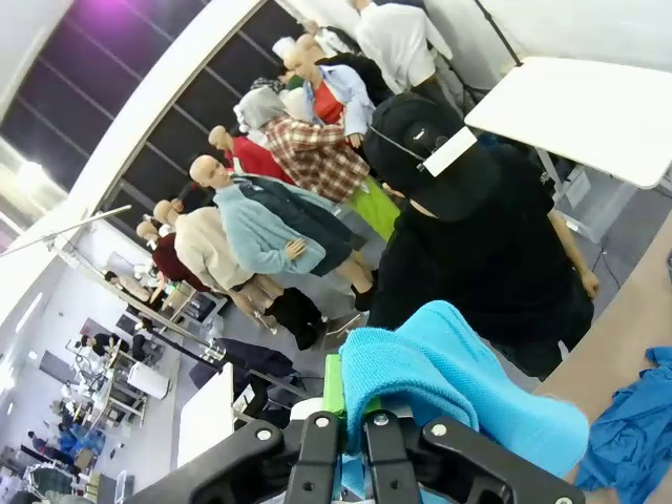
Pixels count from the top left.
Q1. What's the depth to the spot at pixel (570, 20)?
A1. 2.1 feet

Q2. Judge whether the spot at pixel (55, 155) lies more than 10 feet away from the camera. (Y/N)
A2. N

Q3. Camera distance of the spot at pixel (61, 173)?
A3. 6.3 feet

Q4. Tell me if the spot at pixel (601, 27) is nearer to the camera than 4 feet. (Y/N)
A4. Y

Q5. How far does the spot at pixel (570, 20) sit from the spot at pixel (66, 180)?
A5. 8.5 feet

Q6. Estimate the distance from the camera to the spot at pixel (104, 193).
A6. 6.9 feet

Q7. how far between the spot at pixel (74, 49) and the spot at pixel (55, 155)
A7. 2.2 feet

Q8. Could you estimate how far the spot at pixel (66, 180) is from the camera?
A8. 6.4 feet

